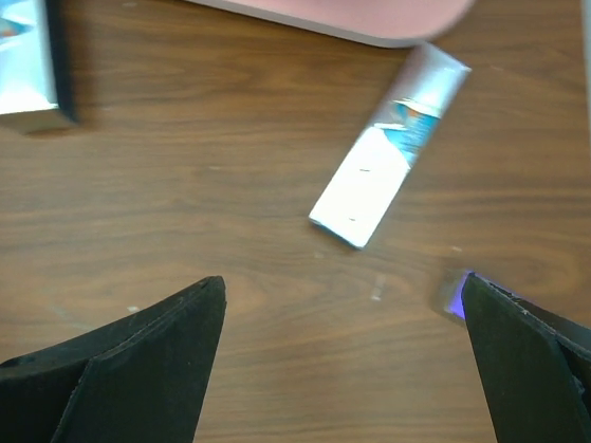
Relative to the gripper, how far over to the left or right is the silver toothpaste carton located at 361,191?
Answer: 1.3 centimetres to the right.
how much further does the gripper need to advance to be level with the silver toothpaste carton located at 361,191
Answer: 16.4 centimetres.
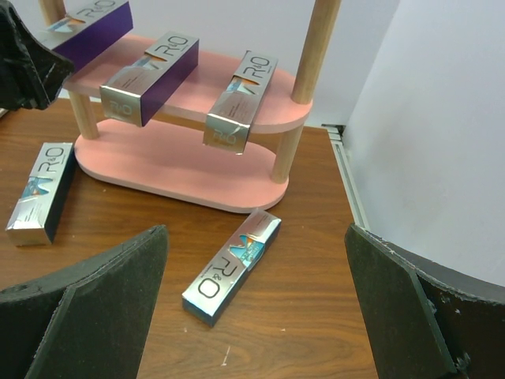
Relative to the gripper, how far over to the left or right is the silver carton located at 215,287?
Answer: 5.5 centimetres to the left.
how much further does the gripper need to advance to be level with the wooden shelf post located at 325,12
Answer: 30.5 centimetres.
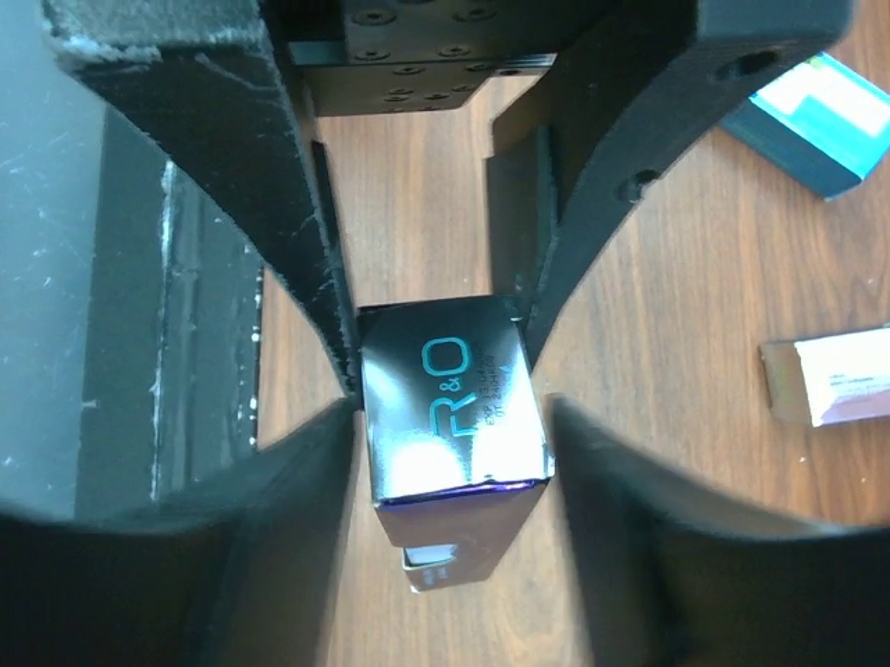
Relative to the gripper, how far over to the left or right is the teal-blue carton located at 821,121?
Answer: 20.7 centimetres to the right.
how much further does the gripper need to advance to be level with the teal-blue carton
Answer: 20.9 centimetres.
